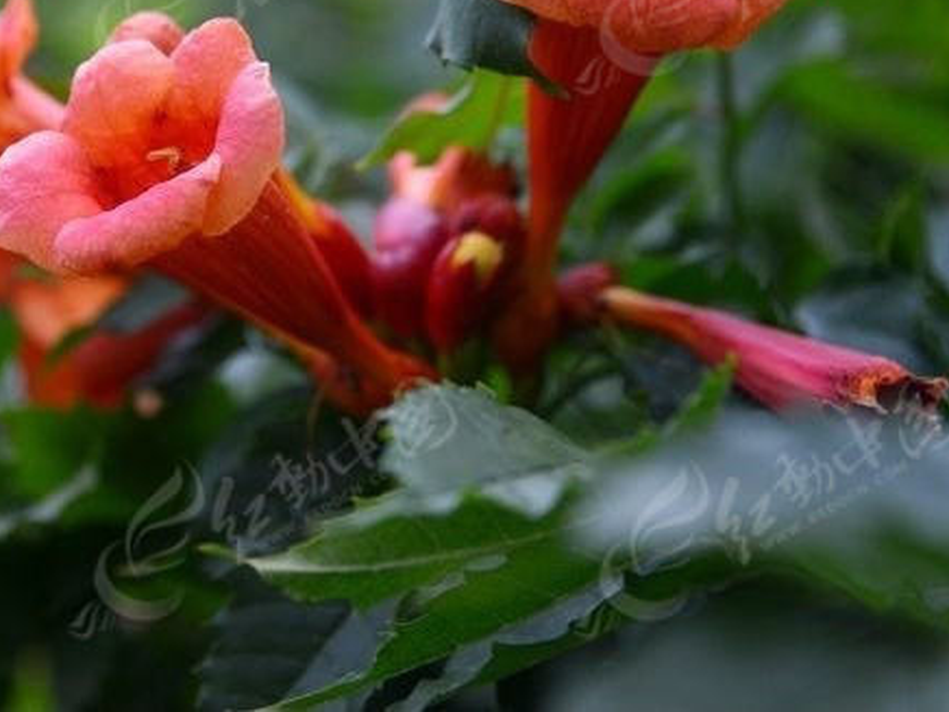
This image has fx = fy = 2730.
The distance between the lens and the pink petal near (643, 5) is 36.8 cm.
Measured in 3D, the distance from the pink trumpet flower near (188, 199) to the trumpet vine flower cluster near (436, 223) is 7.1 cm.
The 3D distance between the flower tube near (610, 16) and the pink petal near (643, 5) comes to 0.5 cm.
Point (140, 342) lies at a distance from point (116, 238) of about 10.5 cm.
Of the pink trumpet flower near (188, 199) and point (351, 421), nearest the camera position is the pink trumpet flower near (188, 199).
